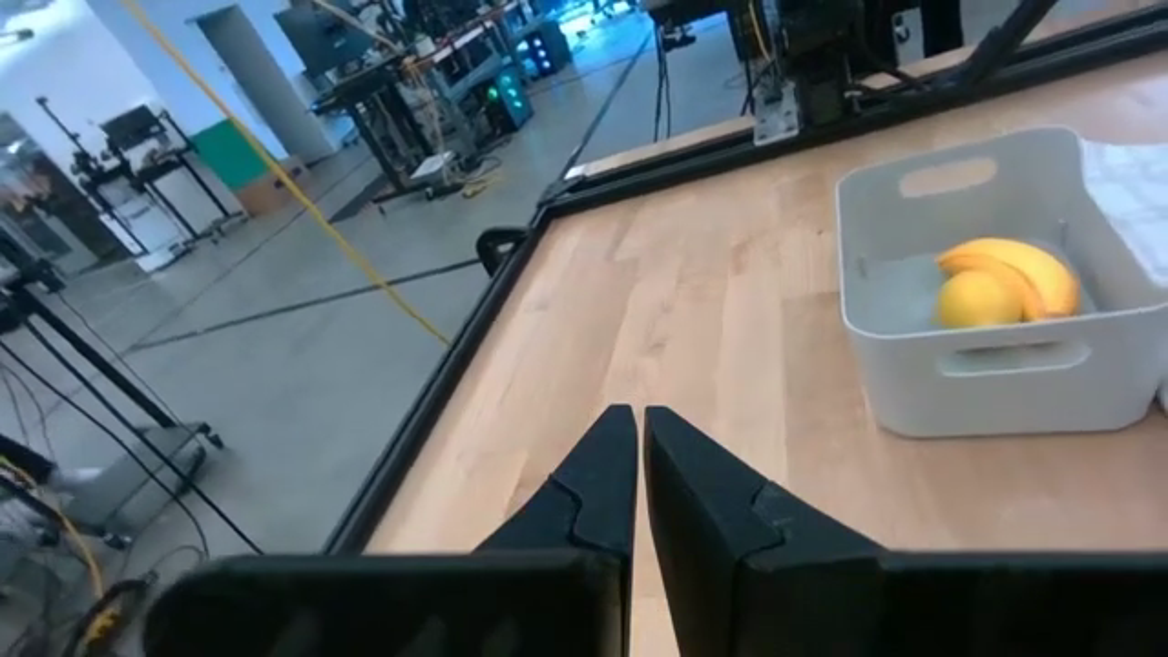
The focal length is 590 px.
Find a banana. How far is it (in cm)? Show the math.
Position in the image: (1028, 271)
Endpoints: (965, 243), (1075, 309)
Size in the image = sqrt((1075 - 965)^2 + (309 - 243)^2) = 128 px
Real size ≈ 7.4 cm
Depth = focal length * real size / size in the image = 590 * 7.4 / 128 = 34.1 cm
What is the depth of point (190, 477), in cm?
233.2
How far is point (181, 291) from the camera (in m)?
4.522
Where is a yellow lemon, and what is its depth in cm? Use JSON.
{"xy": [979, 302], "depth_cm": 33.3}
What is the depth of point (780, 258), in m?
0.514
